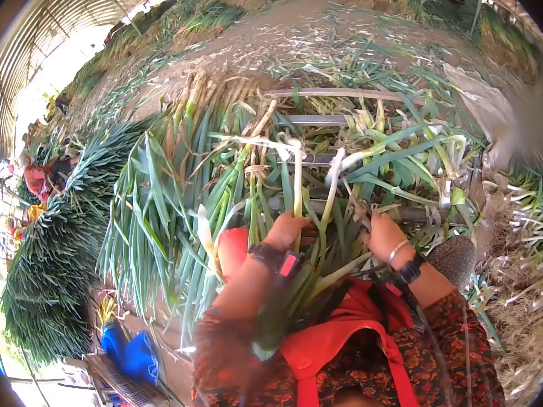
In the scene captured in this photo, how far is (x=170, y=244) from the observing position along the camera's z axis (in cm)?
59.3

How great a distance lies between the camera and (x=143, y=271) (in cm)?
53.8

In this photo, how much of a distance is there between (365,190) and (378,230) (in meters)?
0.18

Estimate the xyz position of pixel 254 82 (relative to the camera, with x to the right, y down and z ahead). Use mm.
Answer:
(-85, -582, 880)

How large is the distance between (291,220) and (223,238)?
18.2 centimetres

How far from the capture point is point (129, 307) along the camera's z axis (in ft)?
3.00

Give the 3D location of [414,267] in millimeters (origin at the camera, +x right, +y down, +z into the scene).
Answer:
(255, 114, 297)

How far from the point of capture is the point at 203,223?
0.45m

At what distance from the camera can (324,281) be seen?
0.42m

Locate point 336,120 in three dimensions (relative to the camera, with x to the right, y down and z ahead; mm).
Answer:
(232, -299, 684)

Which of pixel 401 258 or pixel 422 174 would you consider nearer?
pixel 401 258

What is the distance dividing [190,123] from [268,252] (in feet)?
1.88

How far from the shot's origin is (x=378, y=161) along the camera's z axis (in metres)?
0.54

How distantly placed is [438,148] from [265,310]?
2.252 ft

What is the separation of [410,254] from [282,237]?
248 millimetres

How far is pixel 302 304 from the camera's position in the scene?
0.39 m

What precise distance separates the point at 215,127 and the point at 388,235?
0.67m

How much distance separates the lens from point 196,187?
612 millimetres

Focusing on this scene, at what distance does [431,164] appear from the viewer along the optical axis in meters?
0.50
